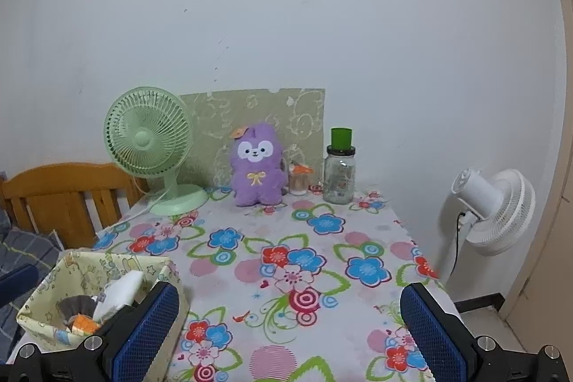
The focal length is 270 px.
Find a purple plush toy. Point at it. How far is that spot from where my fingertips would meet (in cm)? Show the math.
Where the fingertips would meet: at (290, 282), depth ≈ 12.9 cm
Purple plush toy: at (256, 166), depth ≈ 66.2 cm
Ahead = object depth - fingertip depth = 66.2 - 12.9 = 53.3 cm
Right of the fingertips ≈ -8.1 cm
Down from the fingertips ≈ -13.8 cm
Total distance = √(ahead² + right² + down²) = √(53.3² + (-8.1)² + (-13.8)²) = 55.7 cm
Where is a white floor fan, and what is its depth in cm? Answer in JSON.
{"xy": [489, 209], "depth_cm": 64.1}
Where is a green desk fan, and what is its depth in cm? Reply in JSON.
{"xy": [149, 148], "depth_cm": 52.4}
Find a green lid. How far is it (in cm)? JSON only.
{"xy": [341, 139], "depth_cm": 62.0}
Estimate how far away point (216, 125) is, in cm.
73.0
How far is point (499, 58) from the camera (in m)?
0.603
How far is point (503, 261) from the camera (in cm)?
96.5
